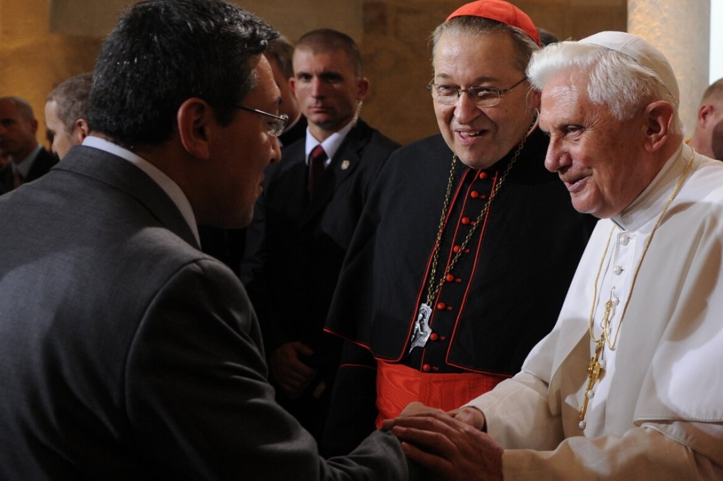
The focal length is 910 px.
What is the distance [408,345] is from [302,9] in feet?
19.0

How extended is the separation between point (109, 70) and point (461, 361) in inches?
59.5

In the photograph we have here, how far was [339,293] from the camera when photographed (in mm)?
3200

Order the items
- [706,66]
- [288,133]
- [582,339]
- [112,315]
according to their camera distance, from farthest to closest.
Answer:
1. [706,66]
2. [288,133]
3. [582,339]
4. [112,315]

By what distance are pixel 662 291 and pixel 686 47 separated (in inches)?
196

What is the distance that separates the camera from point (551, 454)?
7.05 ft

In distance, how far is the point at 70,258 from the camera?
4.99ft

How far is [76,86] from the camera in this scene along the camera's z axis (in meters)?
3.63

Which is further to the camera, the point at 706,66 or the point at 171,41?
the point at 706,66

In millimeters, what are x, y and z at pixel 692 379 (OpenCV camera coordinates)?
(730, 306, 1999)

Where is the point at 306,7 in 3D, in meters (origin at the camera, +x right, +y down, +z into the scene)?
(-0.49, -2.09, 8.16)

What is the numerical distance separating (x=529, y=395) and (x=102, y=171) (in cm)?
136

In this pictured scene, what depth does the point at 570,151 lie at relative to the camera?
2.30m

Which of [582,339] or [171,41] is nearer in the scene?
[171,41]

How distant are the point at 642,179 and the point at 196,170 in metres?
1.15

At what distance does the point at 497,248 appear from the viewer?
115 inches

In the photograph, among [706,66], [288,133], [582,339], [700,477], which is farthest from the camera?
[706,66]

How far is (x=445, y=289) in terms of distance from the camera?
2948 mm

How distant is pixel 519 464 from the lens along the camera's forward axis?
215cm

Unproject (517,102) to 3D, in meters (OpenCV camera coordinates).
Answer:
(0.50, -0.44, 2.89)

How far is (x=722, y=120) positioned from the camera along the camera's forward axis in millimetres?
5090

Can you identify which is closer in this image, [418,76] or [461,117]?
[461,117]

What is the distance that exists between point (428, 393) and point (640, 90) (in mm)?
1142
